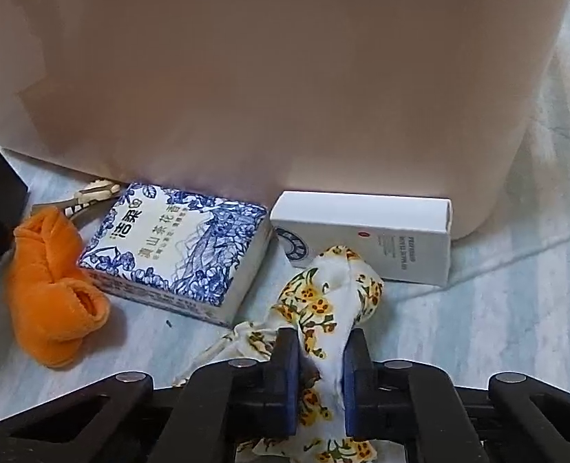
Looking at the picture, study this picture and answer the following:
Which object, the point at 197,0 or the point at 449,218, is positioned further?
the point at 449,218

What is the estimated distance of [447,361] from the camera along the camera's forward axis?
156mm

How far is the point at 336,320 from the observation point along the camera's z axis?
0.126 m

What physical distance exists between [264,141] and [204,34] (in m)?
0.041

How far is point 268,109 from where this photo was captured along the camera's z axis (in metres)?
0.149

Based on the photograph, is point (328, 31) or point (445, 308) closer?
point (328, 31)

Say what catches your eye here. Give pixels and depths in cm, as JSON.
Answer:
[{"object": "blue-and-white box", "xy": [180, 250], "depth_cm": 17.5}, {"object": "white carton", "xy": [365, 234], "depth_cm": 16.0}, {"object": "orange cloth", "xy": [51, 284], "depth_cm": 16.7}, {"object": "floral scrunchie", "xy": [331, 292], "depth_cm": 13.1}]

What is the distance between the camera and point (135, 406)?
0.081m

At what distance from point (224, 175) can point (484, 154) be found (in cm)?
8.9

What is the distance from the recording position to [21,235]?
0.593 ft

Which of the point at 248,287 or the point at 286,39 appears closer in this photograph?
the point at 286,39

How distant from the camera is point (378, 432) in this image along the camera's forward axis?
8.9 cm

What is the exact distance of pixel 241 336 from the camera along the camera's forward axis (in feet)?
0.422

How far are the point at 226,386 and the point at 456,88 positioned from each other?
9.2 centimetres

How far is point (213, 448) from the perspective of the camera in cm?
6.8

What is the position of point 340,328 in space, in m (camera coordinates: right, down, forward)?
(0.013, 0.024, 0.125)

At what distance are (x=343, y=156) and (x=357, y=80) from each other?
3.0cm

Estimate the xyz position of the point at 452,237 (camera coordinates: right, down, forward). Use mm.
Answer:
(60, 2, 179)
